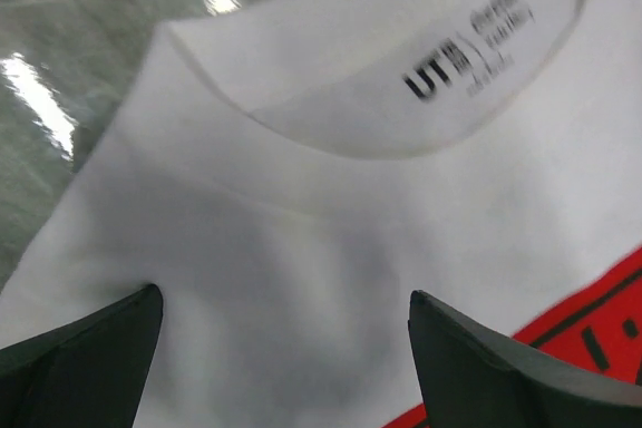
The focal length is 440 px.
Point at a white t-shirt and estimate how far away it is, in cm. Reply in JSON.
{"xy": [282, 174], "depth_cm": 14.7}
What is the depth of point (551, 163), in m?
0.167
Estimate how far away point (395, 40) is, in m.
0.139
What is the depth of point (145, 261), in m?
0.147
